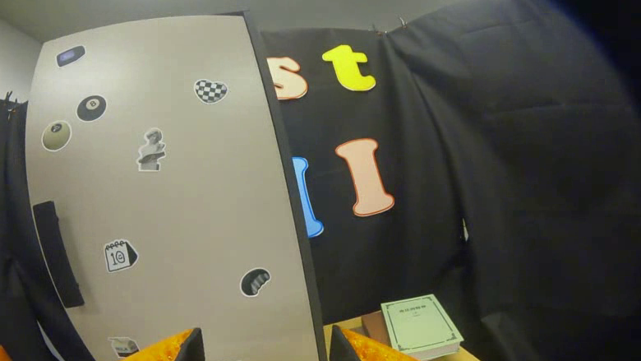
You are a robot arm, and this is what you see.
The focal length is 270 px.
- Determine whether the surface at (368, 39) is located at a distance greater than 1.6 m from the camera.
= no
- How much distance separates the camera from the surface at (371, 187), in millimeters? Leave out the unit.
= 970
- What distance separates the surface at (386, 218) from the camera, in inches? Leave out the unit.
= 38.0
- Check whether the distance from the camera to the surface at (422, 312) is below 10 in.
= no
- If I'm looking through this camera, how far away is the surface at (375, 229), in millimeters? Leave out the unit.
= 951
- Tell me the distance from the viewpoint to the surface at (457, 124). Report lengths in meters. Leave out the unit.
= 0.936
